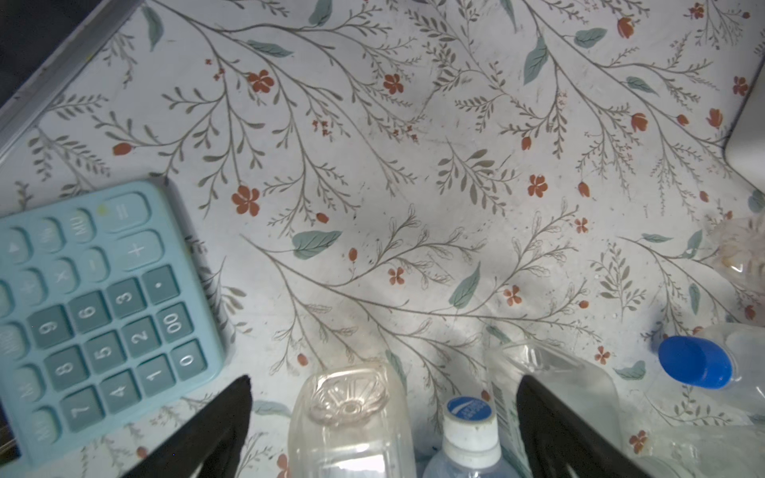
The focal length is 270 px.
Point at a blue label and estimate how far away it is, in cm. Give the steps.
Position in the image: (468, 409)
Opposite edges: (447, 404), (491, 413)
Size in the image = √((491 - 447)² + (413 - 404)²) = 45 px
Actual size ≈ 2.5 cm
Depth = focal length × actual size / size in the image = 270 × 2.5 / 45 = 15.0 cm
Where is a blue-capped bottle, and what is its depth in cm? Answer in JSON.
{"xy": [468, 457], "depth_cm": 14.2}
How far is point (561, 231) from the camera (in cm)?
20.4
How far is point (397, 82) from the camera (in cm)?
19.3
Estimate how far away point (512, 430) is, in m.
0.16
